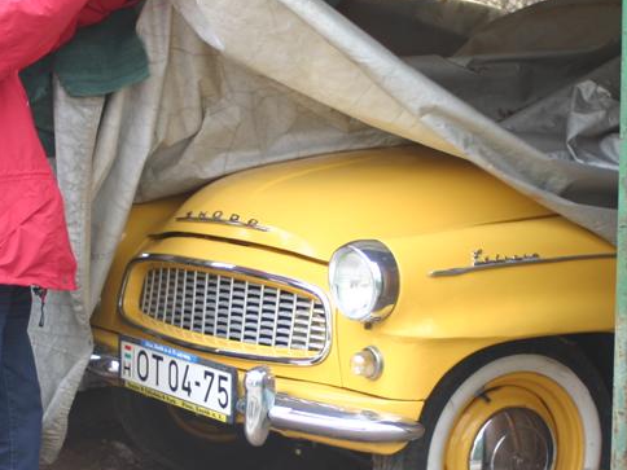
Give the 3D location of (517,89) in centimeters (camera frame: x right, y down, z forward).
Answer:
(77, -54, 506)

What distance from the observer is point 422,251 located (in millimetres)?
3796

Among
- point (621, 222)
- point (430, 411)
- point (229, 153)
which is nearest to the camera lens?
point (621, 222)

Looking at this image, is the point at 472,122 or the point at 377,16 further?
the point at 377,16

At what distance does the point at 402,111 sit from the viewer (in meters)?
3.90

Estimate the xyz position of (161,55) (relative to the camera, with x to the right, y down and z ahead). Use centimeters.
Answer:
(-48, -57, 422)

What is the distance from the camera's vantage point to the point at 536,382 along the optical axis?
413 centimetres

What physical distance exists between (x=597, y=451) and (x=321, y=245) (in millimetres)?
1144

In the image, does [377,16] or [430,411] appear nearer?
[430,411]

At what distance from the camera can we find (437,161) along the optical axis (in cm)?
448

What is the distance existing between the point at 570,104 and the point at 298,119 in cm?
92

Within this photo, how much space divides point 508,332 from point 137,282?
4.26ft

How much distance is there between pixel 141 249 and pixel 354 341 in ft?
3.33

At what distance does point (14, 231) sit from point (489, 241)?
1376mm

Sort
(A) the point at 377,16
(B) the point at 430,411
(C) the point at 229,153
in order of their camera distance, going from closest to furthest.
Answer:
1. (B) the point at 430,411
2. (C) the point at 229,153
3. (A) the point at 377,16

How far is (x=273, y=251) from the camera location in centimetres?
404

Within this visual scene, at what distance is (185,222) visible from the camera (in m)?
4.36

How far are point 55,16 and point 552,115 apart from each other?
1846 mm

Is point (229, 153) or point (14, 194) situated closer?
point (14, 194)

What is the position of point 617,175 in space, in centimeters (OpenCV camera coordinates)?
(95, -19, 423)

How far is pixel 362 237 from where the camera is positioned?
3882 millimetres

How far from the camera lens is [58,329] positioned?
4.43 metres

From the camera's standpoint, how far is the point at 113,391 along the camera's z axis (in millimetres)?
4967
